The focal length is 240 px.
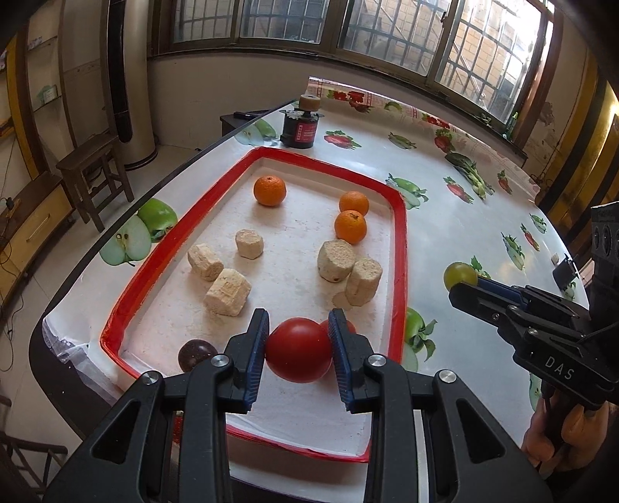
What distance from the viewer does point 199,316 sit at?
17.2cm

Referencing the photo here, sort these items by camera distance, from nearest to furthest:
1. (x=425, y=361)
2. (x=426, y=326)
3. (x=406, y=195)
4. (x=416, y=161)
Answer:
(x=425, y=361), (x=426, y=326), (x=406, y=195), (x=416, y=161)

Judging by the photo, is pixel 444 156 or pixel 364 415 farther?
pixel 444 156

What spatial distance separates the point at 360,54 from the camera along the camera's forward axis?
100.1 centimetres

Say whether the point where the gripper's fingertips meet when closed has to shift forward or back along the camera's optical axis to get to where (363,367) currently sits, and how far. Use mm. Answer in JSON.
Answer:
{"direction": "back", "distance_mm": 53}

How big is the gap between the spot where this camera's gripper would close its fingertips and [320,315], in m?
0.066

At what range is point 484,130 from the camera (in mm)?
939

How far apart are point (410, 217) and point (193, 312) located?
0.293 m

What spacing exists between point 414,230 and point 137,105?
1918 millimetres

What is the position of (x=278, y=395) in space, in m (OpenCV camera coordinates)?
(-0.013, 0.099, 0.146)

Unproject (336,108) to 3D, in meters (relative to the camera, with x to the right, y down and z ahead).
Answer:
(0.102, -0.376, 0.531)

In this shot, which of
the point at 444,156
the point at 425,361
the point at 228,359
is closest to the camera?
the point at 228,359

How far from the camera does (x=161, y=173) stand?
59.45 inches

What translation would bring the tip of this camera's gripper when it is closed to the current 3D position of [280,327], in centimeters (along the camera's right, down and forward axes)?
(-0.8, 0.0, -2.2)

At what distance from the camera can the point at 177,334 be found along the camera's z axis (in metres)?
0.158

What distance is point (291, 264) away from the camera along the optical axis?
219mm

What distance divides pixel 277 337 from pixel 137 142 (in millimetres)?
1987

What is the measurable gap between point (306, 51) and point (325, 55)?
126mm

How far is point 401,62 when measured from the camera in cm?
101.3

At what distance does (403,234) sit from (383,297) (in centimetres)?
7.7

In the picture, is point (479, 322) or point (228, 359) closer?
point (228, 359)

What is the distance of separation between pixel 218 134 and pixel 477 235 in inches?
70.15

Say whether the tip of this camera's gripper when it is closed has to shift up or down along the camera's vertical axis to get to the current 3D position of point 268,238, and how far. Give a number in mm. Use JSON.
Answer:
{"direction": "up", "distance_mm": 50}

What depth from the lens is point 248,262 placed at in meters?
0.213

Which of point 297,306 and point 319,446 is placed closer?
point 319,446

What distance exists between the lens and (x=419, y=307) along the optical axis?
214 millimetres

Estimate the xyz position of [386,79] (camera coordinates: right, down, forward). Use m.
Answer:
(0.497, -0.966, 0.995)
